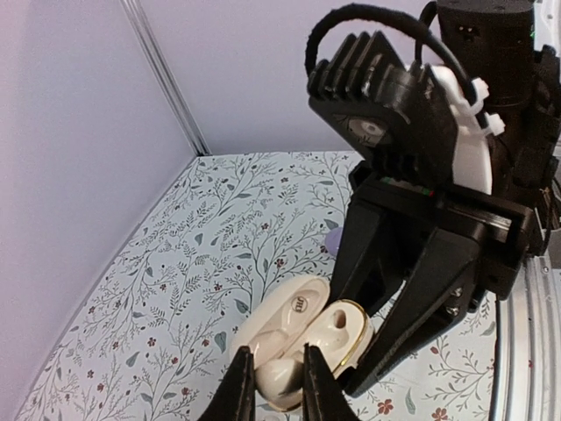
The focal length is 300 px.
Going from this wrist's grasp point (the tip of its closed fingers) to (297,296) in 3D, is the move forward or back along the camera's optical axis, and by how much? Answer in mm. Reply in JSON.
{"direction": "forward", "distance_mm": 21}

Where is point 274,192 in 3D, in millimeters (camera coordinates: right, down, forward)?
(-6, -27, 593)

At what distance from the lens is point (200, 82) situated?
2.333 feet

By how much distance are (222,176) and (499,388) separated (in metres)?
0.662

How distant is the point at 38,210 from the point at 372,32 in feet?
2.378

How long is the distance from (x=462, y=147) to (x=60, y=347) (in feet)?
2.251

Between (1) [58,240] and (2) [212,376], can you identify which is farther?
(1) [58,240]

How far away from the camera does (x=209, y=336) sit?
39.7 centimetres

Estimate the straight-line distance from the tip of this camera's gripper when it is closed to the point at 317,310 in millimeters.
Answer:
33

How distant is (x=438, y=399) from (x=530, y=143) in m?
0.271

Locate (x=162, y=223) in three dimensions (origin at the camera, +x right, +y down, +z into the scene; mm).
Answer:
(-258, 38, 637)

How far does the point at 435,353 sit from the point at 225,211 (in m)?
0.451

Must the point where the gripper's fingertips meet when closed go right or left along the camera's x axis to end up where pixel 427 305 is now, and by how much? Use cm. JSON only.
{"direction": "right", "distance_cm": 5.7}

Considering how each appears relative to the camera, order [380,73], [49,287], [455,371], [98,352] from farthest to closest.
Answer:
[49,287], [98,352], [455,371], [380,73]

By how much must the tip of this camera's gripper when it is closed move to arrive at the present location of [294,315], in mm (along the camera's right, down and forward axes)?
(6, -8, 21)

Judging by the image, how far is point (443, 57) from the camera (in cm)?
7.6

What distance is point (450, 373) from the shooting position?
0.264 m

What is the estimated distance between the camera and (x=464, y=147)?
0.337ft

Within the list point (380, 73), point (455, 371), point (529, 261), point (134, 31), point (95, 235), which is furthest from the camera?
point (134, 31)

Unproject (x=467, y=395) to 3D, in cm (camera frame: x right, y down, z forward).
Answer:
(20.8, 20.7, 23.7)

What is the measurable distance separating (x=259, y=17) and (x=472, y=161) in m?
0.583

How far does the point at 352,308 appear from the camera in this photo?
0.367 feet

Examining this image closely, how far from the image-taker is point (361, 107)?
7.4cm

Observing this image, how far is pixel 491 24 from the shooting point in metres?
0.099

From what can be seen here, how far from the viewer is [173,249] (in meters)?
0.558

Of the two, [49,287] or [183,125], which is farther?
[183,125]

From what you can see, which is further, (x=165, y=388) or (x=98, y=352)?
(x=98, y=352)
